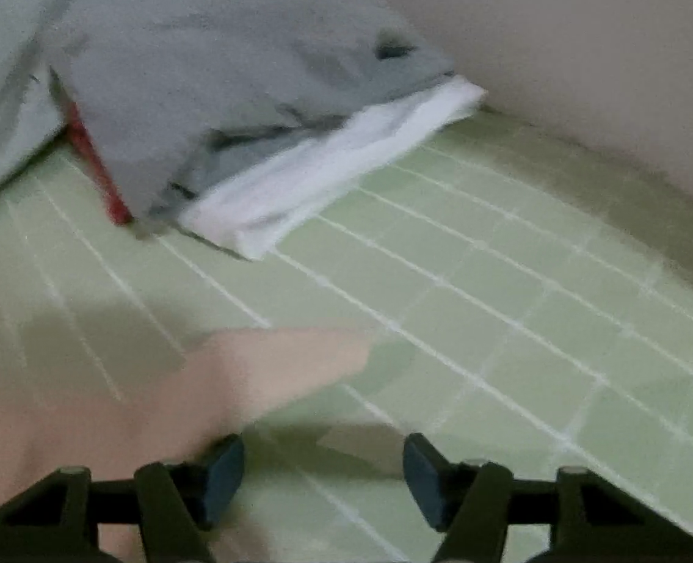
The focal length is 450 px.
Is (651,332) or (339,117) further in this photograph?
(339,117)

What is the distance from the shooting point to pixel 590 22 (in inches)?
9.58

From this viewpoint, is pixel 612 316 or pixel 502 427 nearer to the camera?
pixel 502 427

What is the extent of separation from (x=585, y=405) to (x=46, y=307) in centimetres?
29.3

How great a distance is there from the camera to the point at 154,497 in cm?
7.1

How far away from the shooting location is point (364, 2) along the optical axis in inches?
10.18

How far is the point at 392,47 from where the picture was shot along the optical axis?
9.73 inches

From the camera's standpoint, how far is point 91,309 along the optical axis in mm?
229

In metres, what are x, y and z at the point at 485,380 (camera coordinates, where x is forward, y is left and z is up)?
(0.172, -0.056, -0.039)

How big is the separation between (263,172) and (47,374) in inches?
6.38

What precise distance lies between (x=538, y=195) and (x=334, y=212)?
4.95 inches

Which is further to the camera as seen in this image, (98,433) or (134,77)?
(134,77)

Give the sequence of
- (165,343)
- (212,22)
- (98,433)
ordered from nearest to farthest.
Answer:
(98,433) → (165,343) → (212,22)

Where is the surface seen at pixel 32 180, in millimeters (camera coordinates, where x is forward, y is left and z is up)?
(385, 326, 116)

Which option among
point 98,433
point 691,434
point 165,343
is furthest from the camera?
point 165,343

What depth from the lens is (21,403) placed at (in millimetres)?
185

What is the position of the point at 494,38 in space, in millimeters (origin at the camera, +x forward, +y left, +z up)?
(309, -118, 195)

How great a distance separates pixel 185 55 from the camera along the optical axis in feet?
0.766

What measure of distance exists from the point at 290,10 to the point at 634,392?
28.4cm

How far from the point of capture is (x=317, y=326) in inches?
7.93

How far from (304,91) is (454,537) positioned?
229mm

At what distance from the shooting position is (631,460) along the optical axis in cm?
13.7

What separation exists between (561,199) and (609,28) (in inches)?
5.28
